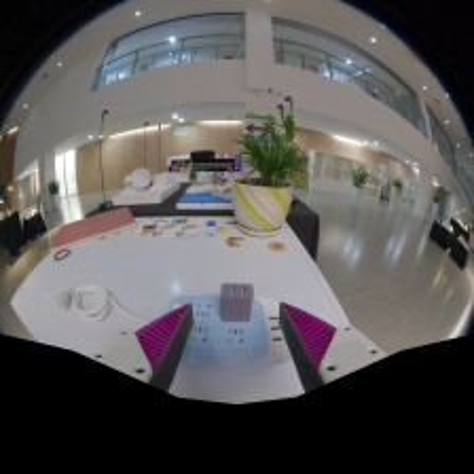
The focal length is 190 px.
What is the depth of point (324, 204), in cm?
414.6
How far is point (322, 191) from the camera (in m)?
5.379
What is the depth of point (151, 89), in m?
2.553
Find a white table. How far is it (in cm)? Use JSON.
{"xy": [159, 265], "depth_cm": 38.6}
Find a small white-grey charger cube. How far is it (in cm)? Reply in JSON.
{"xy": [238, 299], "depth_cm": 20.8}
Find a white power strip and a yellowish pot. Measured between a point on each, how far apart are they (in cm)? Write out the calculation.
White power strip: pixel (231, 337), depth ≈ 20.0 cm
Yellowish pot: pixel (265, 199), depth ≈ 46.1 cm
Difference across the image ≈ 22.9 cm
Depth difference = 46.1 - 20.0 = 26.1 cm
Straight-line distance = √(difference across the image² + depth difference²) = √(22.9² + 26.1²) = 34.7 cm
